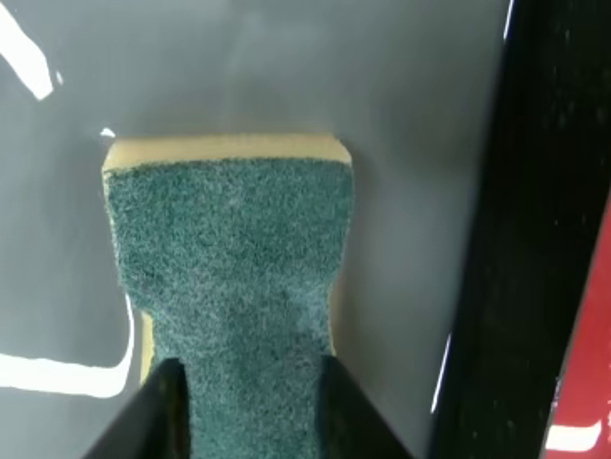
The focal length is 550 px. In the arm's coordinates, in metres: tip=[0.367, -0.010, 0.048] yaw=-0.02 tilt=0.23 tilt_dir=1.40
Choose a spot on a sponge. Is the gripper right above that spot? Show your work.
Sponge: pixel (228, 203)
Spot straight below the gripper: (245, 316)
Offset right in the image ≈ -0.005 m
Offset up in the image ≈ 0.026 m
Image right, in the arm's axes = (cos(yaw), sin(yaw)) = (cos(-0.02), sin(-0.02)) = (1.000, -0.020)
Image up, in the arm's axes = (-sin(yaw), cos(yaw)) = (0.020, 1.000)
Move = offset right × image right + offset up × image up = -0.005 × (1.000, -0.020) + 0.026 × (0.020, 1.000) = (-0.004, 0.026) m
New position = tip + move = (0.367, -0.010) + (-0.004, 0.026) = (0.363, 0.016) m
Distance to move = √((-0.004)² + 0.026²) = 0.026 m
Lined up (within 0.02 m)? 0.026 ≥ 0.02, so no
